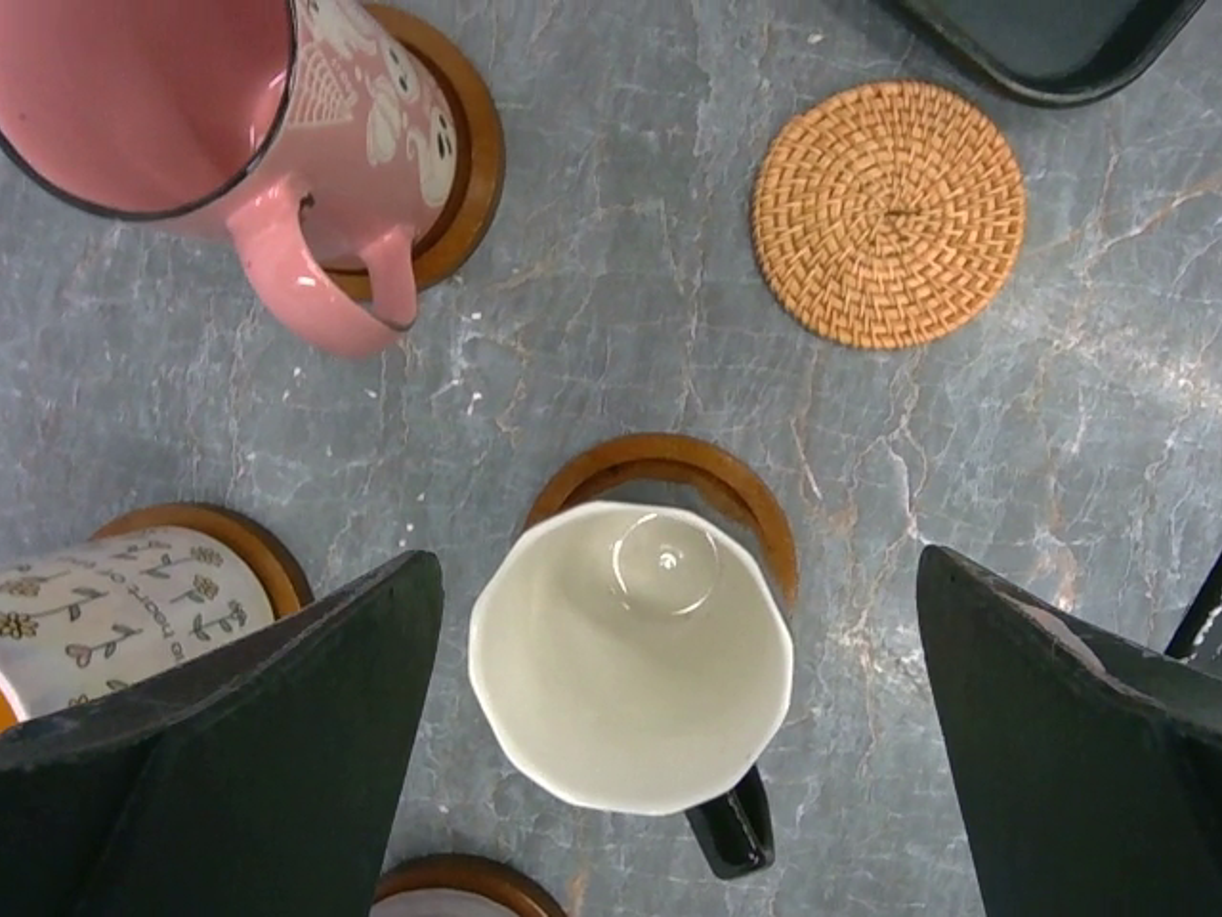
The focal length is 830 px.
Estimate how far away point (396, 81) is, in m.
0.25
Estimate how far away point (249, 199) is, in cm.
20.6
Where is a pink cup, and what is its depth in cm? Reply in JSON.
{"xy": [218, 119], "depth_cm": 28.8}
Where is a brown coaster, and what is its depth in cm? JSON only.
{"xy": [888, 209], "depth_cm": 30.2}
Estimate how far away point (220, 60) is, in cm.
27.6
